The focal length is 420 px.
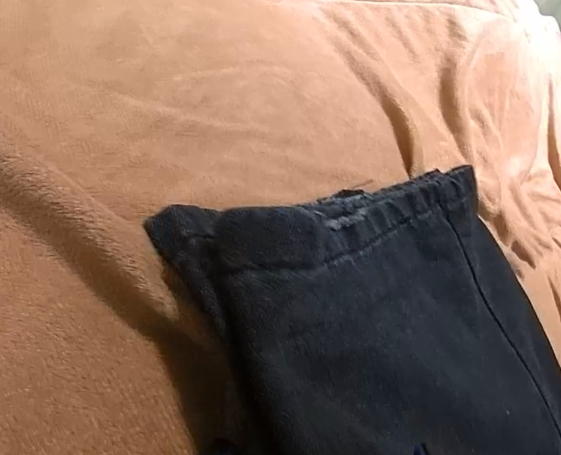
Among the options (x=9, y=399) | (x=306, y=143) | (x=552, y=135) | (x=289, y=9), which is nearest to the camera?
(x=9, y=399)

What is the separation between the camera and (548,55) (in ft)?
1.944

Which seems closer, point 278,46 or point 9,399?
point 9,399

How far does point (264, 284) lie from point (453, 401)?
0.095 m

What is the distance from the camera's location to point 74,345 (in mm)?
94

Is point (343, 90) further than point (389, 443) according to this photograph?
Yes

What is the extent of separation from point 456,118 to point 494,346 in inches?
10.24

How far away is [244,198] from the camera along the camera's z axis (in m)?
0.166

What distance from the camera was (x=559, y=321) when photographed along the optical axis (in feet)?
1.131

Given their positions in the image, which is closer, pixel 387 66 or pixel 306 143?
pixel 306 143

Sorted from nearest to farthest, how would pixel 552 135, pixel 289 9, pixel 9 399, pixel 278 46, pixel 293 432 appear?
pixel 9 399 < pixel 293 432 < pixel 278 46 < pixel 289 9 < pixel 552 135

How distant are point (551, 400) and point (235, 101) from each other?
0.786 ft

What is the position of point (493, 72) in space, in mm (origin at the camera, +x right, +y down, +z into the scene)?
(233, -194, 413)

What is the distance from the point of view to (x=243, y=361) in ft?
0.363

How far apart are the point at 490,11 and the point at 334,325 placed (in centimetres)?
47.1

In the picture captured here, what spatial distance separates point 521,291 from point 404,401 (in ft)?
0.486

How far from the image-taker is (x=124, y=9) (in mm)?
194

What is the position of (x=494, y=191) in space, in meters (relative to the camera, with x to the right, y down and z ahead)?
(0.192, -0.042, 0.345)

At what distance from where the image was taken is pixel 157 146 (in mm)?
153

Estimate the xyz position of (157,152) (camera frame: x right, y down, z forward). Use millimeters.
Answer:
(-46, -30, 151)

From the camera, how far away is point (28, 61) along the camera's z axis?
5.45 inches

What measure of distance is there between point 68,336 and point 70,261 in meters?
0.021

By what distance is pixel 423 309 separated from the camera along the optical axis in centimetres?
16.9
